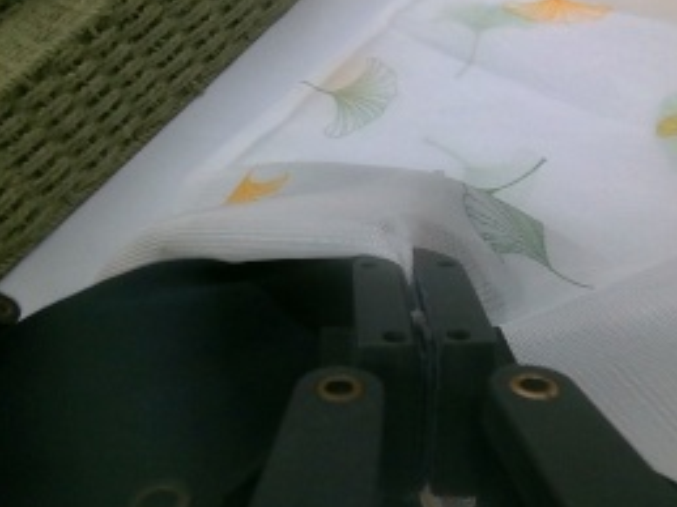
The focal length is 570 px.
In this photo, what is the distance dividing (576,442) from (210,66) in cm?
33.8

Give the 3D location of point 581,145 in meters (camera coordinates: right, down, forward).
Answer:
(0.108, -0.048, 0.250)

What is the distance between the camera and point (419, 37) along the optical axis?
32.3 cm

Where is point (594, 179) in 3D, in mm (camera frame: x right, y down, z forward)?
(109, -32, 238)

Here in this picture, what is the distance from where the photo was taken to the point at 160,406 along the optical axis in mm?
113

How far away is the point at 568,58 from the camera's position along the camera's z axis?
283mm

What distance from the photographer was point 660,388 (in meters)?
0.18

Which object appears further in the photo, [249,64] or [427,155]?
[249,64]

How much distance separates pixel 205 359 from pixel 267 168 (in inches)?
7.17

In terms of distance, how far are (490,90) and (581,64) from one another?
0.05m

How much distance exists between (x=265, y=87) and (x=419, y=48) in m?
0.09

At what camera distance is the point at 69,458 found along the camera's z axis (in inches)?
4.06

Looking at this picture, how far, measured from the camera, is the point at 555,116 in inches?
10.34

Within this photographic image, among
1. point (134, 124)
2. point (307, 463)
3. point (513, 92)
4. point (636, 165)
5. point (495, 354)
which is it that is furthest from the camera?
point (134, 124)

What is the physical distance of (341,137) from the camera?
0.962ft

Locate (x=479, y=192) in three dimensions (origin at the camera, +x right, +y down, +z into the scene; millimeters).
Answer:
(62, -27, 249)

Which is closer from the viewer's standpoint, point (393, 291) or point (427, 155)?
point (393, 291)

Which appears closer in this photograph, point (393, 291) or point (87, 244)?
point (393, 291)

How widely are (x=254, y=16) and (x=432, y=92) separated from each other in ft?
0.46

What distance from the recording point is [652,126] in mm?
245

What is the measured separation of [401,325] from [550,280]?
151mm

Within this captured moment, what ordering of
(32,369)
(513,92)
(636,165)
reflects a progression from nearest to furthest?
(32,369) → (636,165) → (513,92)

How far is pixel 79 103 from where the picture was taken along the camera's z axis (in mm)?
302
